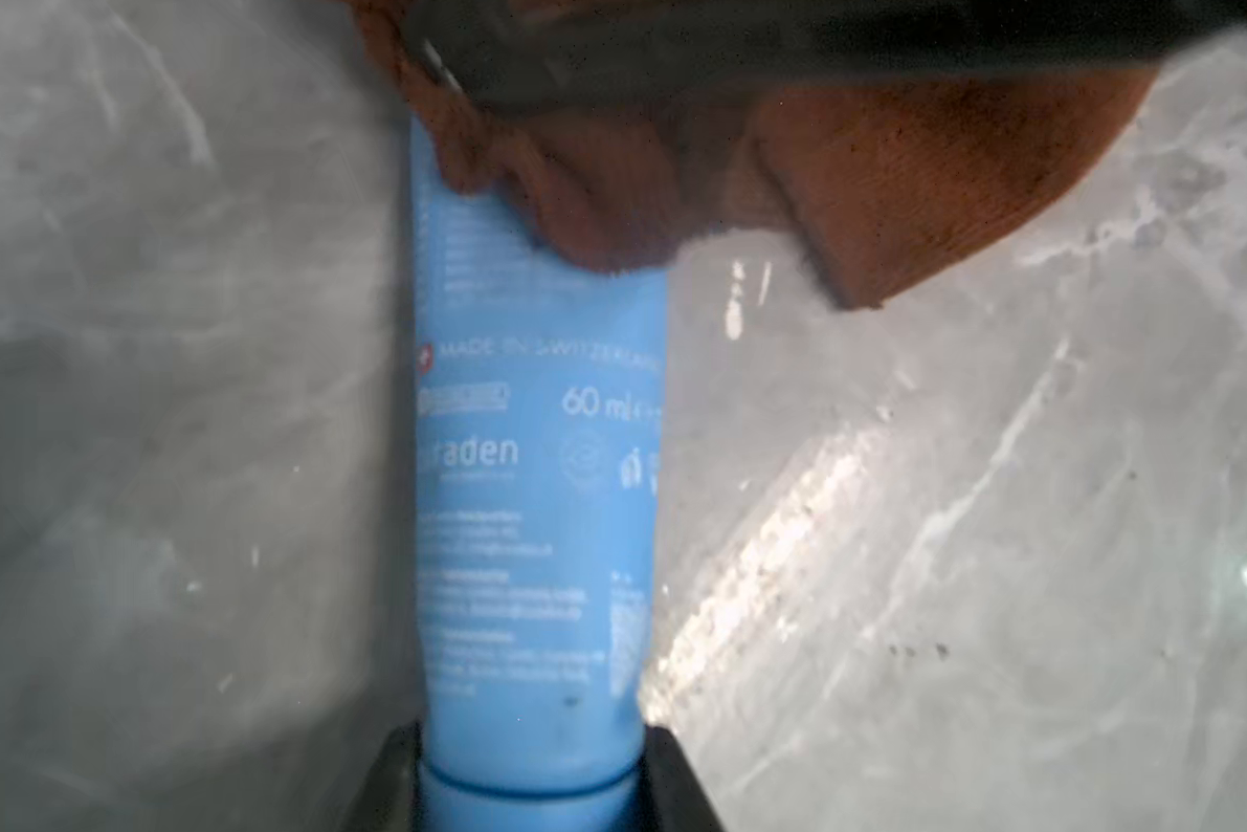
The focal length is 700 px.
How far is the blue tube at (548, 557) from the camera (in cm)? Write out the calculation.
Actual size ≈ 3.2 cm
Edge pixels: (417, 557), (651, 558)
Size in the image = √((651 - 417)² + (558 - 557)²) = 234 px
Depth = focal length · actual size / size in the image = 700 · 3.2 / 234 = 9.6 cm
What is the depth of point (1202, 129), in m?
0.136
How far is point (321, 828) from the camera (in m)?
0.098
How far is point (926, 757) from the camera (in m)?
0.110
